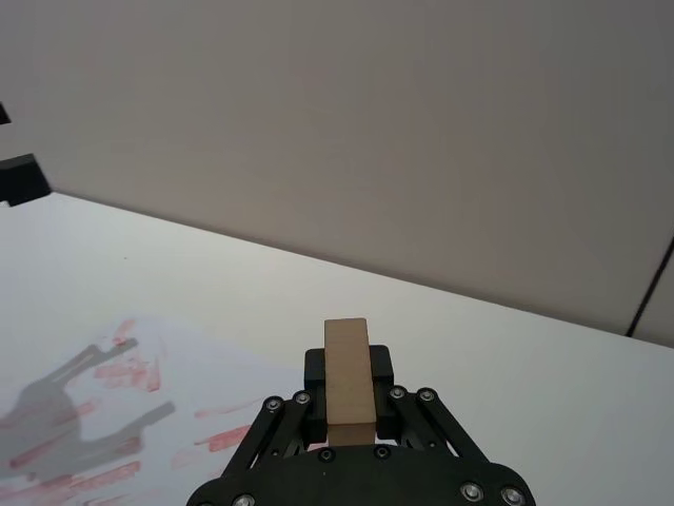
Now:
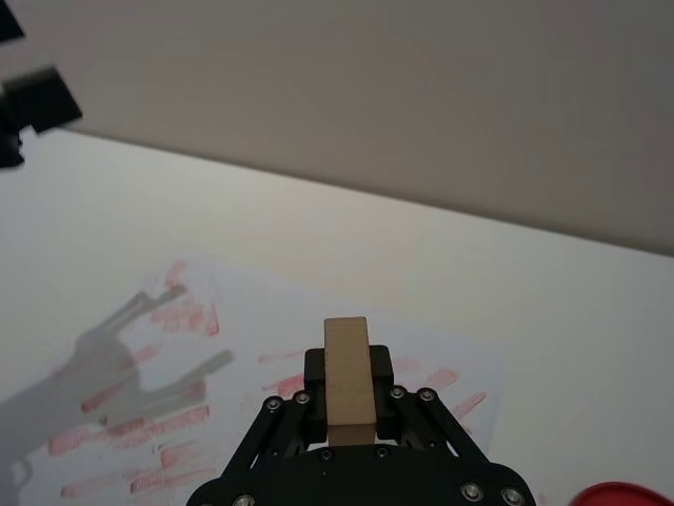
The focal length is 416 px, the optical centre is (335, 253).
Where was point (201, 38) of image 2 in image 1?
[171, 116]
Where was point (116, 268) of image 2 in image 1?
[67, 323]
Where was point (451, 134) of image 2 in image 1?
[387, 212]
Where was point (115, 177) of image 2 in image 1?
[78, 235]
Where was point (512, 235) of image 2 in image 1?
[441, 304]
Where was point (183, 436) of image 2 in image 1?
[112, 492]
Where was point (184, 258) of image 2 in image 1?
[136, 316]
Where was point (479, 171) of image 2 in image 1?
[412, 245]
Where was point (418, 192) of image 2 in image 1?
[361, 261]
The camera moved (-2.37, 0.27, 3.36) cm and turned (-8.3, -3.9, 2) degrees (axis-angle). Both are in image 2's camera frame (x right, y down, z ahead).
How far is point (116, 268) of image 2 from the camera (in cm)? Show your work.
Same point in image 1: (67, 323)
Lens distortion: small
Without the rotation = (67, 323) rotated by (8.3, 3.9, -2) degrees = (110, 269)
Shift in x = 110 - 116 = -6 px, too small to triangulate
Estimated depth ≈ 36.3 cm
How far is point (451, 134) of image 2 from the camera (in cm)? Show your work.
Same point in image 1: (387, 212)
Lens distortion: small
Without the rotation = (387, 212) rotated by (8.3, 3.9, -2) degrees = (415, 147)
Shift in x = 415 - 451 = -36 px
Pixels from centre = 415 - 335 = 80 px
Depth = (focal length · move right - pixels from centre · move ahead) / shift = (416 · (-2.37) - 80 · 3.36) / (-36) = (-985.92 - 268.8) / (-36) = -1254.72 / (-36) = 34.9 cm
